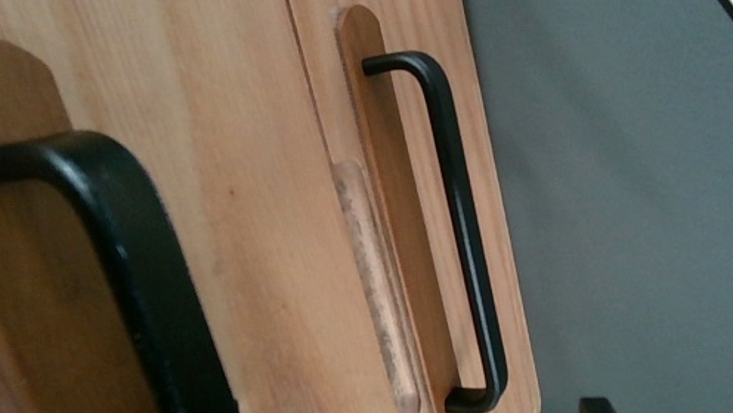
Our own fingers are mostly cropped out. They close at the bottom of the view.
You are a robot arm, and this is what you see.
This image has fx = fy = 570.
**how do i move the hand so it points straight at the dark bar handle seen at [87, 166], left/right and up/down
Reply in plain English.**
0.050 m left and 0.068 m up to line up with the dark bar handle seen at [87, 166].

